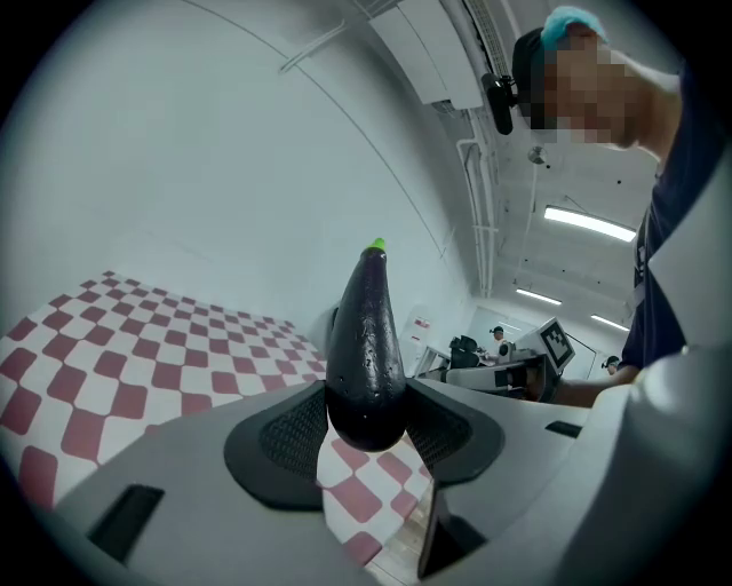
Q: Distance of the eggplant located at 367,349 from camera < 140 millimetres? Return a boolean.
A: true
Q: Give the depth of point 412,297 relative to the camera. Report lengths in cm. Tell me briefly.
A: From the viewpoint of this photo, point 412,297 is 202.0 centimetres away.
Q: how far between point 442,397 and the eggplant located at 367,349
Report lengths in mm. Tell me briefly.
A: Measured point to point, point 442,397 and the eggplant located at 367,349 are 49 millimetres apart.
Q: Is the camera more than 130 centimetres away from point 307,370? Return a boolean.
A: false
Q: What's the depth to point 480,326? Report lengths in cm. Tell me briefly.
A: From where the picture was taken, point 480,326 is about 444.7 centimetres away.
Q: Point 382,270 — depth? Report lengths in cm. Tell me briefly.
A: In camera coordinates, point 382,270 has a depth of 13.8 centimetres.
